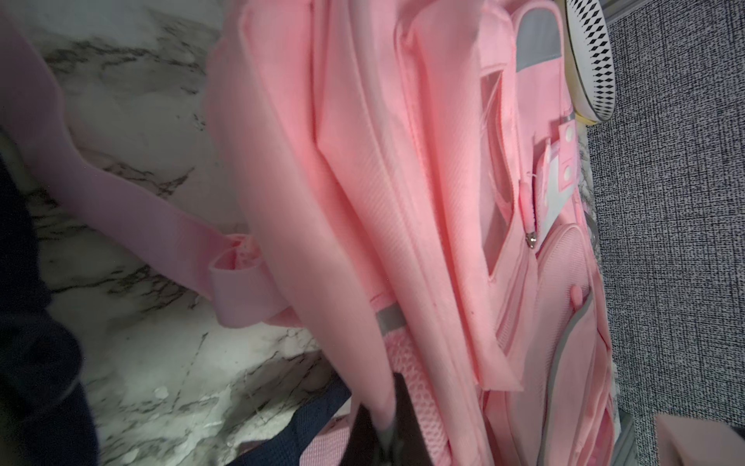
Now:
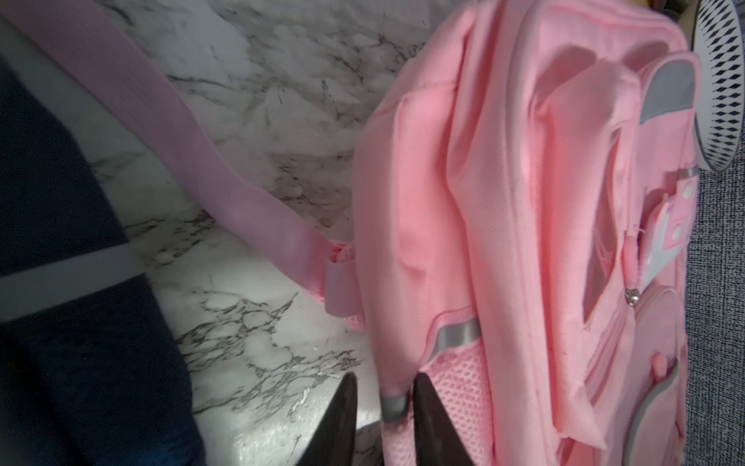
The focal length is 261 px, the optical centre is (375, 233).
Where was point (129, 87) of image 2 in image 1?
out of view
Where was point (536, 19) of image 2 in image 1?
out of view
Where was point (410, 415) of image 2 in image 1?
moved
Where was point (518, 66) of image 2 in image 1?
out of view
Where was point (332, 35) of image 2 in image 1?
out of view
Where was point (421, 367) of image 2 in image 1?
moved
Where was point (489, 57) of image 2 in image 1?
out of view
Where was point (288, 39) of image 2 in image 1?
out of view
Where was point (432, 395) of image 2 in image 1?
on the gripper
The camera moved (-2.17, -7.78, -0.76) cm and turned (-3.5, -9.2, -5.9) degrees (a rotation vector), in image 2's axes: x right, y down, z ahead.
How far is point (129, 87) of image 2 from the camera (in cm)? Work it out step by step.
Match in image 1: out of view, so can't triangulate
Depth ≈ 10.6 cm
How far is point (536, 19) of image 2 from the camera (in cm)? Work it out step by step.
Match in image 1: out of view, so can't triangulate
Depth ≈ 9.0 cm
